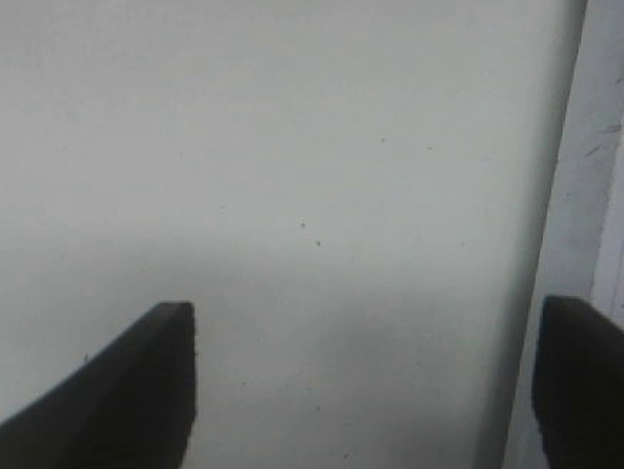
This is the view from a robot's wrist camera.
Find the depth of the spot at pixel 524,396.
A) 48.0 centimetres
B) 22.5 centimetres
B) 22.5 centimetres
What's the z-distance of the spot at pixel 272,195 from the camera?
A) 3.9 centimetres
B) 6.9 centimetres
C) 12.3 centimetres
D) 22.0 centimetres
D) 22.0 centimetres
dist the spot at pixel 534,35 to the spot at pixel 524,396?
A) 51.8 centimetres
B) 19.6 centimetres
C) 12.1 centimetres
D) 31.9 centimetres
C) 12.1 centimetres
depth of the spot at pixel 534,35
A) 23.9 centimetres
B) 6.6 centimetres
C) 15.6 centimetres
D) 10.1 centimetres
A) 23.9 centimetres
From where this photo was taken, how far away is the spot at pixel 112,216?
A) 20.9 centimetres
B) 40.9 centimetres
A) 20.9 centimetres
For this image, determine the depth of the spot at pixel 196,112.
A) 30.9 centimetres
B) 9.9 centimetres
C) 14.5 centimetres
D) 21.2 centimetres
D) 21.2 centimetres
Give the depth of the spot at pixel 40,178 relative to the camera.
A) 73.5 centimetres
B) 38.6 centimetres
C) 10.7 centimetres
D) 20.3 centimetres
D) 20.3 centimetres
